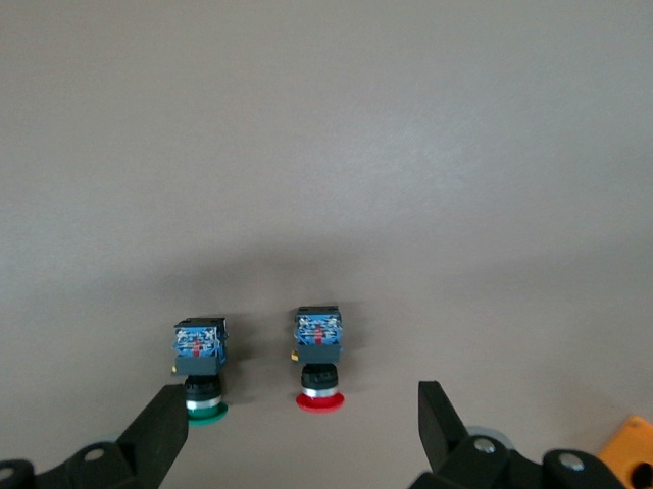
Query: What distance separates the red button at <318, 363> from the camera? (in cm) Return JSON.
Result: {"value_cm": 30.1}
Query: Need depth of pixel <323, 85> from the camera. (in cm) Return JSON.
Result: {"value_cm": 30.9}
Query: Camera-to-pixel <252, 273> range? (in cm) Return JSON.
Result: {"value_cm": 32.6}
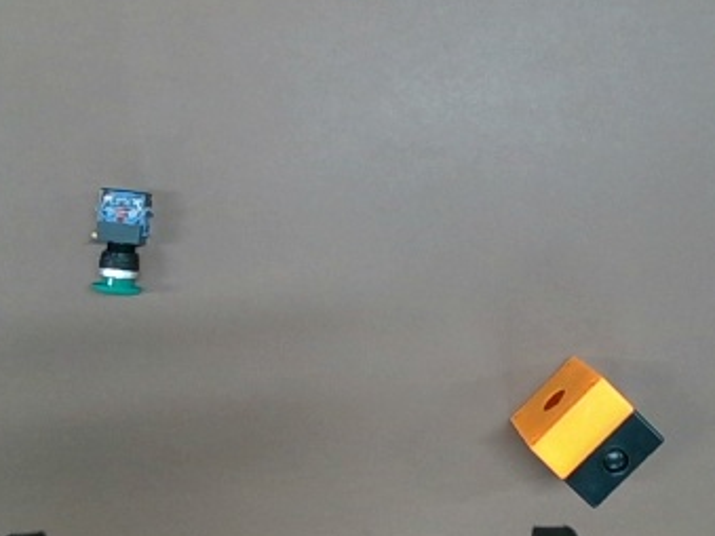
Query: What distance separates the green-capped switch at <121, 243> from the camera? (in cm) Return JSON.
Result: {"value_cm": 61.3}
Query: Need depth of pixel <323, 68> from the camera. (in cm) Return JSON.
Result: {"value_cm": 62.0}
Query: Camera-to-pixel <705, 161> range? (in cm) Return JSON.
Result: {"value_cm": 63.1}
